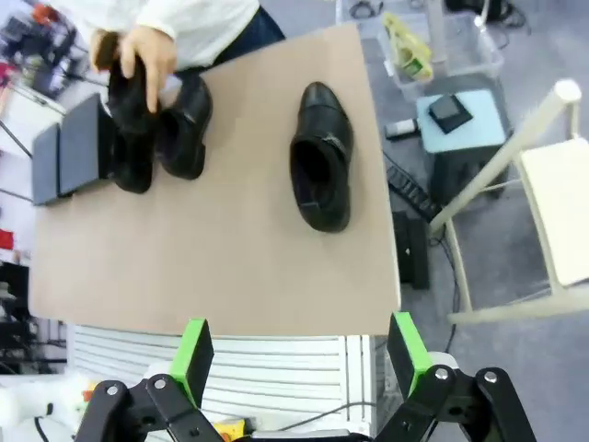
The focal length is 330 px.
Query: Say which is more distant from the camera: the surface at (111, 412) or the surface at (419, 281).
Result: the surface at (419, 281)
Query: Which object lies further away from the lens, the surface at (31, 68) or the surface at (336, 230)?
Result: the surface at (31, 68)
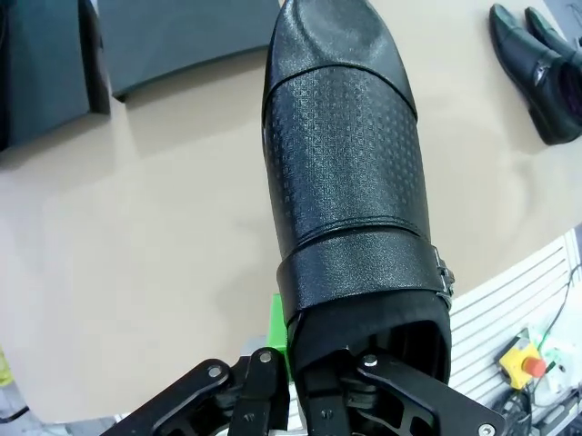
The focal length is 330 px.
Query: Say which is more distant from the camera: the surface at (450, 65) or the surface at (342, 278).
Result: the surface at (450, 65)
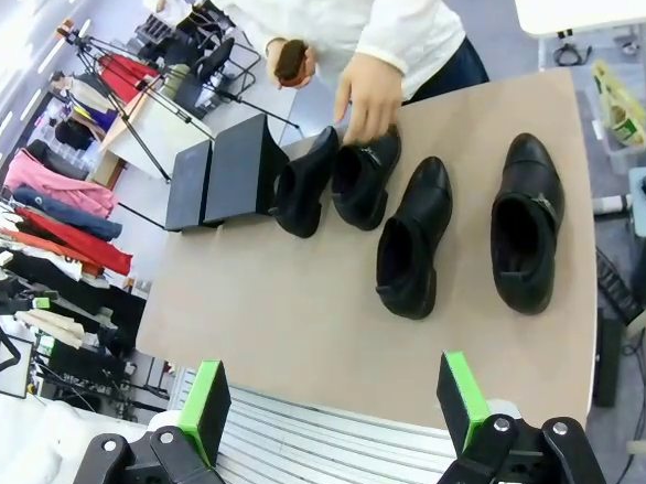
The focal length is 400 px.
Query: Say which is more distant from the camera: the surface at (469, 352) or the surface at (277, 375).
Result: the surface at (277, 375)
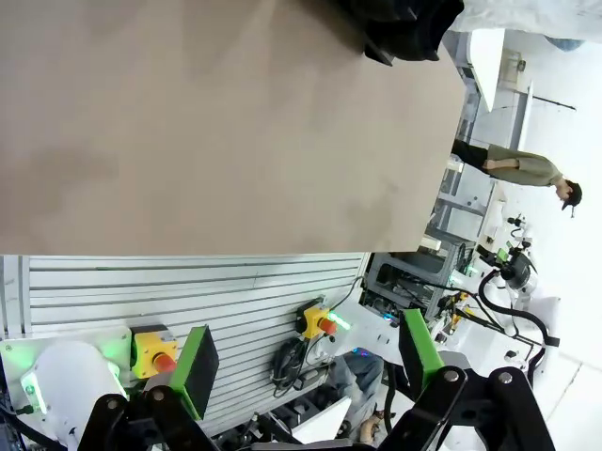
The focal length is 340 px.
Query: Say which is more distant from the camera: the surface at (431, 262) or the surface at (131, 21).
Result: the surface at (431, 262)
